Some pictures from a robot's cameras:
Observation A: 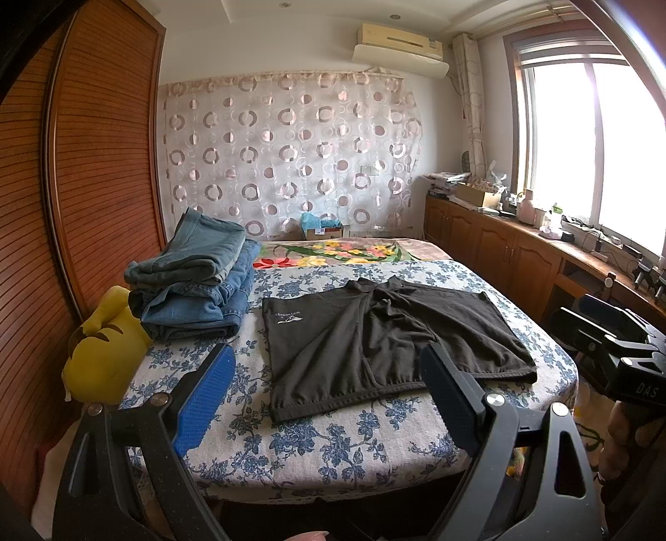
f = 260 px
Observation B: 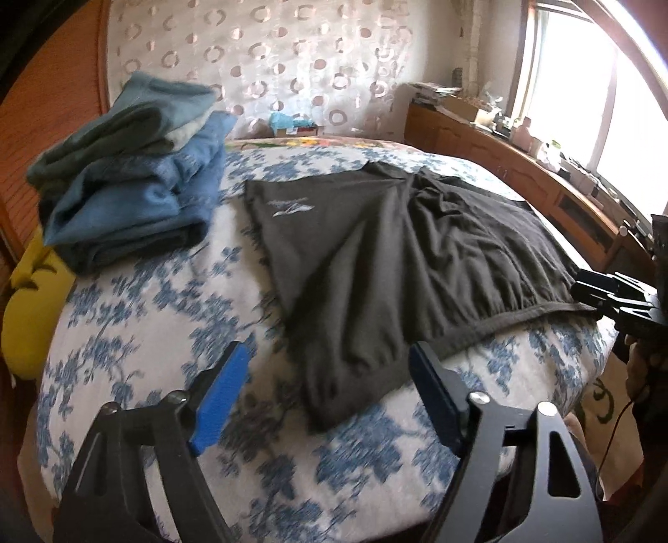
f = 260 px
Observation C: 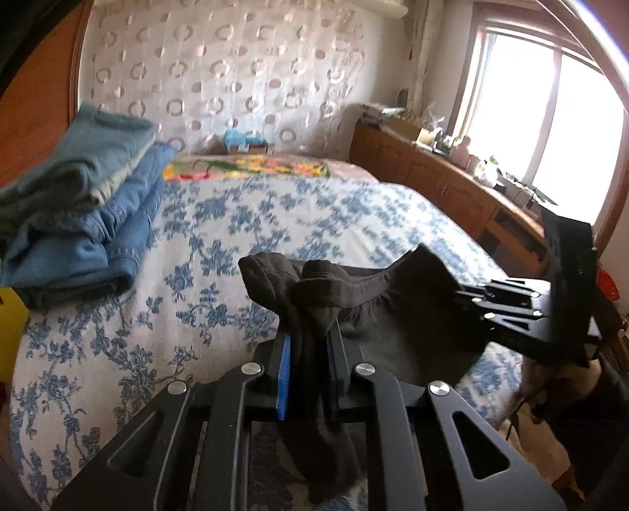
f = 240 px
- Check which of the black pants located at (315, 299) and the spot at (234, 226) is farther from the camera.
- the spot at (234, 226)
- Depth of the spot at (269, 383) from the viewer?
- 71 millimeters
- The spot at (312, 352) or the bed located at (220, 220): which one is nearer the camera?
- the spot at (312, 352)
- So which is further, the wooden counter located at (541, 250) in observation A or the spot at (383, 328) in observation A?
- the wooden counter located at (541, 250) in observation A
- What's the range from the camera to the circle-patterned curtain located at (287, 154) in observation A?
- 1755 millimeters
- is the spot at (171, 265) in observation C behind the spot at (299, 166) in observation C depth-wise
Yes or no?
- no
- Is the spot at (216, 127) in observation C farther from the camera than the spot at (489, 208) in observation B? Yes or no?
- yes
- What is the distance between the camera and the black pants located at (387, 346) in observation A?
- 319 millimeters
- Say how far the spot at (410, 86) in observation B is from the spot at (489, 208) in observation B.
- 1977 millimeters
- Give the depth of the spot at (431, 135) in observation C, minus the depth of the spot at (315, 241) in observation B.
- 1227 millimeters
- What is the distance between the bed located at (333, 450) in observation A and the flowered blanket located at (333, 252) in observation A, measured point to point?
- 1142 millimeters
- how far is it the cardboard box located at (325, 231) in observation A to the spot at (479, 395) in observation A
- 1865 millimeters
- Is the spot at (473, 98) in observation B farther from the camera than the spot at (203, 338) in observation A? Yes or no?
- yes
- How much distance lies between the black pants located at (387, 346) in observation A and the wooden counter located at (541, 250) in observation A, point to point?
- 1313 millimeters
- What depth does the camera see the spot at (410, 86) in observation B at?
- 1526 millimeters
